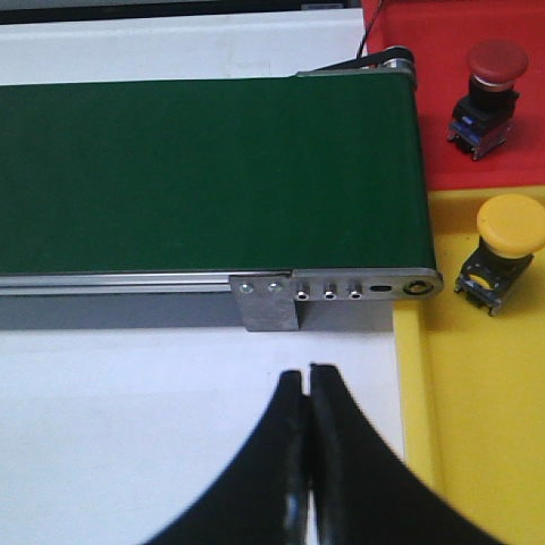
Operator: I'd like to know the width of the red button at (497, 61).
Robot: Close to 0.04 meters.
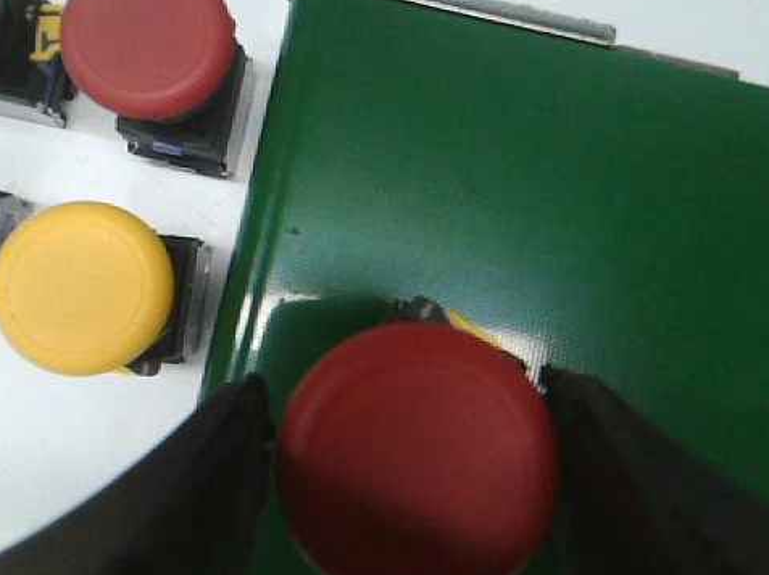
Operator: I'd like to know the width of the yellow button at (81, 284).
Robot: Close to 0.04 meters.
